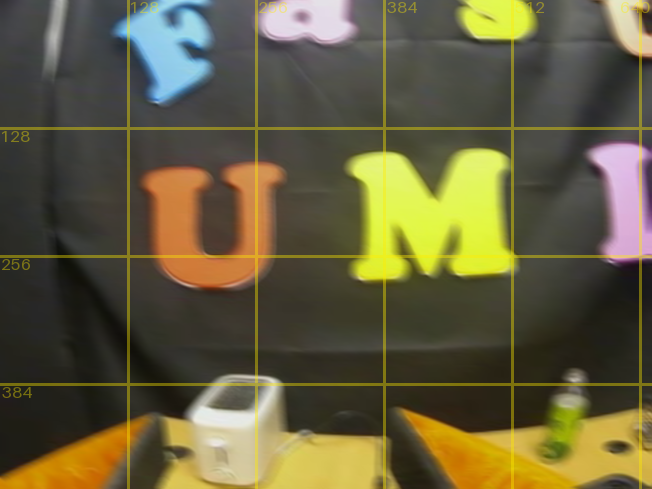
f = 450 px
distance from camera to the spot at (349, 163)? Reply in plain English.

Close to 87.6 cm.

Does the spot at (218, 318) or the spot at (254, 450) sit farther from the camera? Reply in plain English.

The farther one is the spot at (218, 318).

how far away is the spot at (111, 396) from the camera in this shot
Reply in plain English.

Its depth is about 90.6 cm.

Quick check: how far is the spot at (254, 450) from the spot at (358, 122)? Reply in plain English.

About 72.3 cm, straight-line.

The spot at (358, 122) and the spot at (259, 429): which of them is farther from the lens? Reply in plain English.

Probably the spot at (358, 122).

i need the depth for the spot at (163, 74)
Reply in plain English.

I'd estimate 91.0 cm.

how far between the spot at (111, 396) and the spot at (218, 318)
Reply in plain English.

That's roughly 37.1 cm.

